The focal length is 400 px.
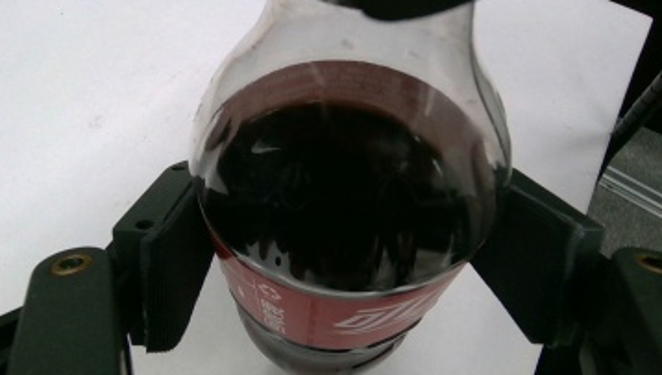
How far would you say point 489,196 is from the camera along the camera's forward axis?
0.079 metres

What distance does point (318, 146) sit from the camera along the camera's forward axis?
0.066 metres

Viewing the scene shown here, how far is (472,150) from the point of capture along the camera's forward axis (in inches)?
2.85

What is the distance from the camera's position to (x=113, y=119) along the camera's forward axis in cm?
24.4

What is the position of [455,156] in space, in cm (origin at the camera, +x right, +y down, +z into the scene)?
(2.1, -0.5, 7.0)

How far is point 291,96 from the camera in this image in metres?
0.067

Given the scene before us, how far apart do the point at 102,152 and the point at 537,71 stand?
316 mm

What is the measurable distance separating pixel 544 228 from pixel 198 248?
0.240ft

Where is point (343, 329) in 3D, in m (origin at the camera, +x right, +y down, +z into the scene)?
(0.002, 0.029, 0.083)

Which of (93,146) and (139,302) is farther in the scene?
(93,146)

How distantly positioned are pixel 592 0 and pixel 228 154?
0.437 metres

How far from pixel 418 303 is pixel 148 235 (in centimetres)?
5.4

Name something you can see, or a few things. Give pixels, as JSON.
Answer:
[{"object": "clear cola bottle", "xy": [346, 237]}]

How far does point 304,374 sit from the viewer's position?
5.18 inches

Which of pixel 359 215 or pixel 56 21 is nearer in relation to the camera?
pixel 359 215

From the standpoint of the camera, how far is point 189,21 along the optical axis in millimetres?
303

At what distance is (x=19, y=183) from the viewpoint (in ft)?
0.698

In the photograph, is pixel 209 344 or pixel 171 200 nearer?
pixel 171 200
